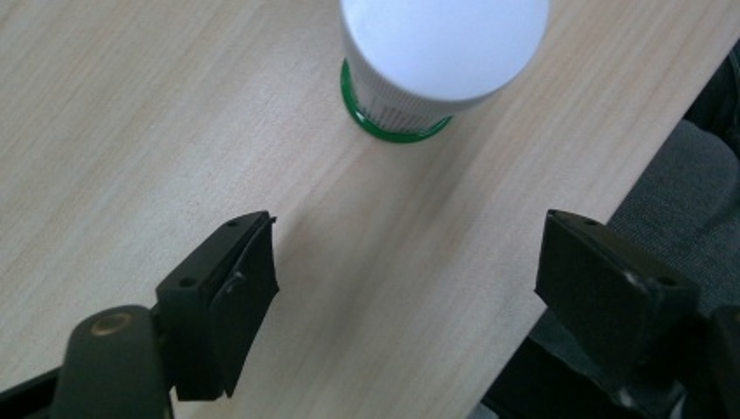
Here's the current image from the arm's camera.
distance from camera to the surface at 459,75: 2.7 inches
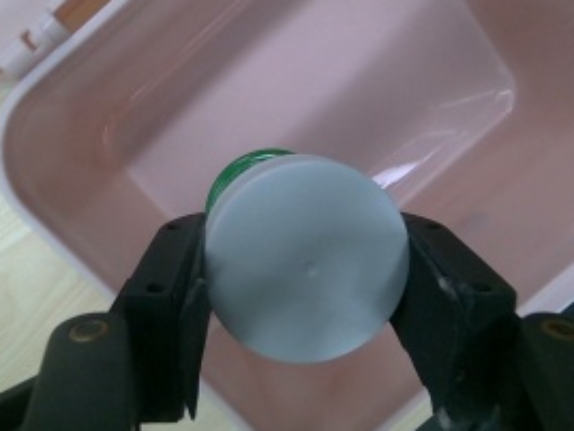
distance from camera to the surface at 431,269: 3.3 inches
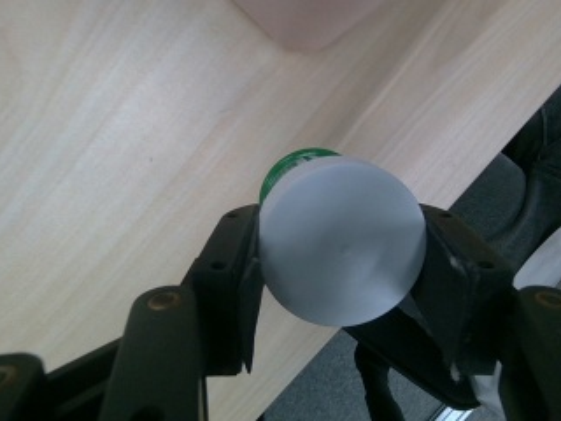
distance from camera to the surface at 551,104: 13.9 inches
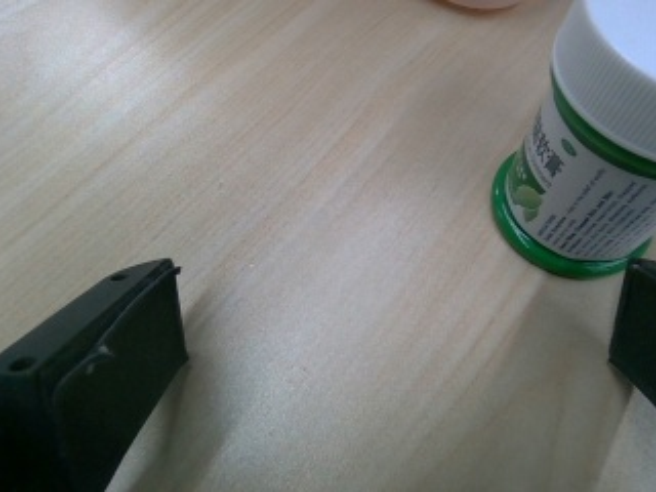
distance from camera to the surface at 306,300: 4.0 inches
